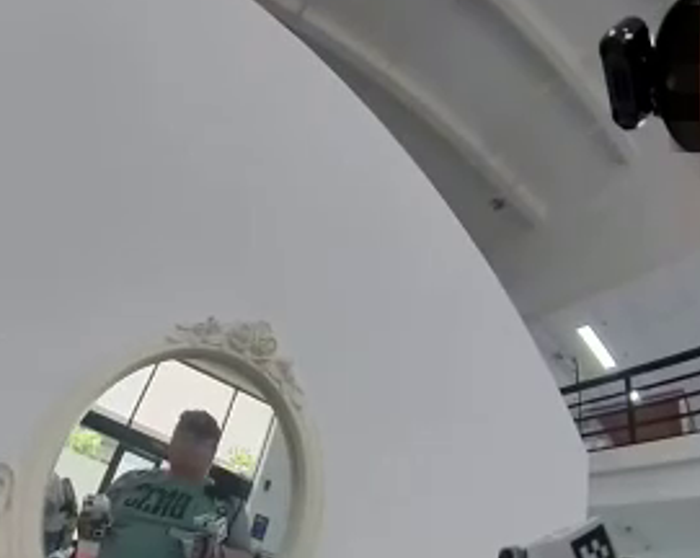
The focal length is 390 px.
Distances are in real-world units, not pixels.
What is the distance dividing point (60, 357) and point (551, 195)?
5.736 metres

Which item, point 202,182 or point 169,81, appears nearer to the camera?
point 202,182

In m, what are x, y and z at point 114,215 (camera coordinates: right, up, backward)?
(-0.464, 0.156, -0.731)

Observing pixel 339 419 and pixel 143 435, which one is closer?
pixel 143 435

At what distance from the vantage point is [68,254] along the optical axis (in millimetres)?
631

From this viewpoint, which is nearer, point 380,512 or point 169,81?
point 380,512

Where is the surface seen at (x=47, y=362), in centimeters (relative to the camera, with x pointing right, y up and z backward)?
(-49.3, -11.0, -51.3)

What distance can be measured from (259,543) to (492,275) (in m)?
1.400

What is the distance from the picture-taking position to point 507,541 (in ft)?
3.336

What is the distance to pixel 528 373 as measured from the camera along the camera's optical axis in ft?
5.016

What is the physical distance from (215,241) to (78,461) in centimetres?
53.5

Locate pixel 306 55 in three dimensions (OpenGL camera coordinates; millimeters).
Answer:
(-141, 934, -1639)

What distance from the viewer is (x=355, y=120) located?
5.077 ft

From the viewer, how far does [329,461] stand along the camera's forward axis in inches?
28.77

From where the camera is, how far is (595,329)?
17.492 ft

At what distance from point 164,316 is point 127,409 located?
19.0 cm

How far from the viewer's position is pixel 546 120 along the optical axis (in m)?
4.738

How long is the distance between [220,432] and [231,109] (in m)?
0.918

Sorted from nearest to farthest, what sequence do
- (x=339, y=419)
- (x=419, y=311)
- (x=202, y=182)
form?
(x=339, y=419), (x=202, y=182), (x=419, y=311)

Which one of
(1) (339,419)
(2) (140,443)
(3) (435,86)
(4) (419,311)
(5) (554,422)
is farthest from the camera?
(3) (435,86)

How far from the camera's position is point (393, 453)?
0.852m

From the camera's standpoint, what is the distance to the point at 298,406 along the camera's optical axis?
2.436ft

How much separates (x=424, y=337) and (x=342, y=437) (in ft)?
1.471
